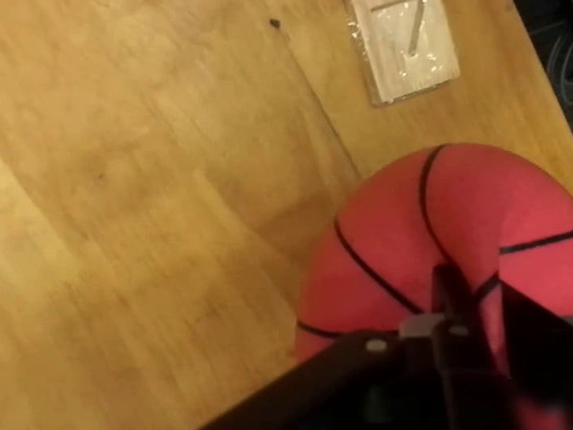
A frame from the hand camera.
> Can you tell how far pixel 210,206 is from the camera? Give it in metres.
~0.327 m
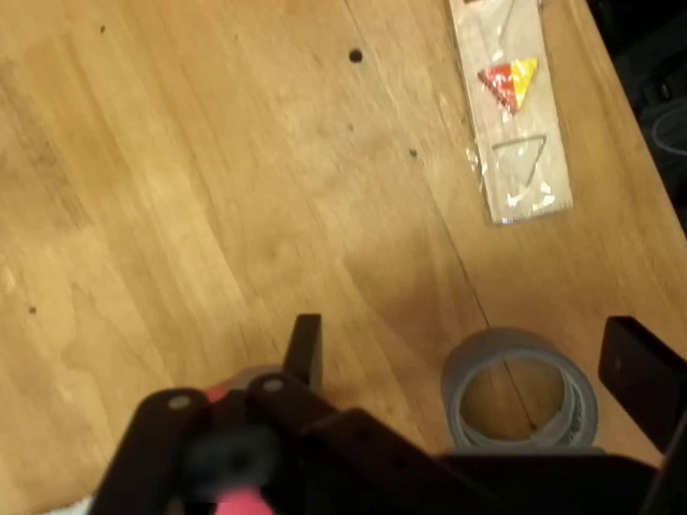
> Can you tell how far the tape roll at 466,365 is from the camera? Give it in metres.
~0.328 m
